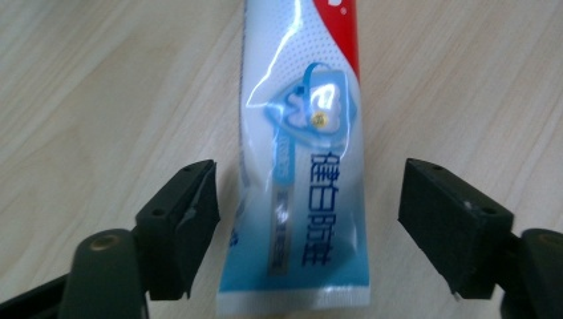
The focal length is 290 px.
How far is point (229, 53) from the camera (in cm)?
12.4
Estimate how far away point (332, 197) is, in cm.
10.0
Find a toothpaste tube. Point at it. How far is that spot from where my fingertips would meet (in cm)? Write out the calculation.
Where the fingertips would meet: pixel (306, 178), depth ≈ 11.4 cm
Toothpaste tube: pixel (302, 160), depth ≈ 9.8 cm
Forward = object depth − fingertip depth = 9.8 − 11.4 = -1.6 cm
Right of the fingertips ≈ -0.3 cm
Down from the fingertips ≈ -0.7 cm
Total distance = √(forward² + right² + down²) = √((-1.6)² + (-0.3)² + (-0.7)²) = 1.8 cm
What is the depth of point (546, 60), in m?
0.131
